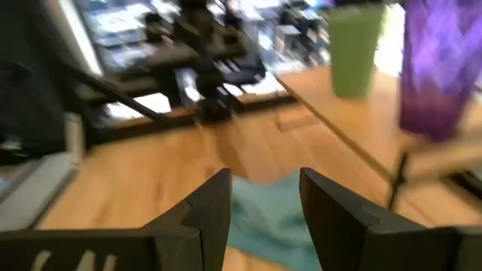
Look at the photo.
Give the coordinates of the purple tumbler relative to where the fingertips meet when the gripper is closed, in inches, camera axes x forward, y left, z up.
Answer:
(4.7, -6.9, 3.9)
From the spot where the gripper fingertips meet, where is the green cup? I want three numbers in inches, along the camera axes x forward, y left, z up.
Answer:
(8.7, -5.5, 6.8)
